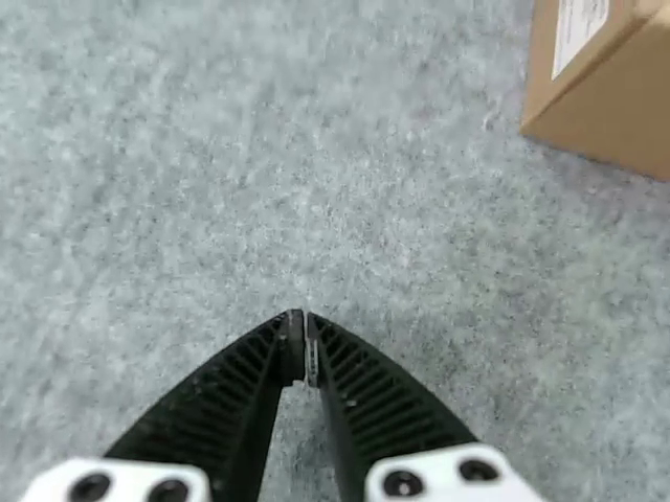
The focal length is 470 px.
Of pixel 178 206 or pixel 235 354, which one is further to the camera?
pixel 178 206

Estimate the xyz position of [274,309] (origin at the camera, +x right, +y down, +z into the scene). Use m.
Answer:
(-0.015, 0.021, 0.154)

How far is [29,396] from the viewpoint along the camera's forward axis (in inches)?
5.52

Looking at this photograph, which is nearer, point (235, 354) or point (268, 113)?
point (235, 354)

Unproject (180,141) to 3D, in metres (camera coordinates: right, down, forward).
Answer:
(-0.050, -0.036, 0.168)

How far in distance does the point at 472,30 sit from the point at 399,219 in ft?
0.29

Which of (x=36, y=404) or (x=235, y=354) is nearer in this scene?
(x=235, y=354)

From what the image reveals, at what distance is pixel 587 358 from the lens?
160 mm

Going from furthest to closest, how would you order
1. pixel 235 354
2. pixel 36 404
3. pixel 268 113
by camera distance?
1. pixel 268 113
2. pixel 36 404
3. pixel 235 354

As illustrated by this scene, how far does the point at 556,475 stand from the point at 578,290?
6.1 centimetres

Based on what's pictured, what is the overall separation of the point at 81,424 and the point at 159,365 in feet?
0.09

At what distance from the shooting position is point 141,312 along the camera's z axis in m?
0.15

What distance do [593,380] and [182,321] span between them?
0.446 ft

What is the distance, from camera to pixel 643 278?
0.17 metres

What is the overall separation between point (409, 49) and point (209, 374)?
148 mm

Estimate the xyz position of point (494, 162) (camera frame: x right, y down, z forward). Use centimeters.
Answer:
(6.4, -3.0, 17.7)

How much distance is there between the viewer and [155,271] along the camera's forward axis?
0.506 ft

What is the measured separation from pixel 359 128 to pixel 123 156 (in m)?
0.08

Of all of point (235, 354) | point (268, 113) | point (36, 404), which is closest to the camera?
point (235, 354)

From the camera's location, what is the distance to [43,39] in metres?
0.18

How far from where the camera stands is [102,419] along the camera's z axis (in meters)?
0.14

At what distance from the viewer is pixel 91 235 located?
0.511ft

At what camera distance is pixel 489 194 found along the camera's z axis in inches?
6.80
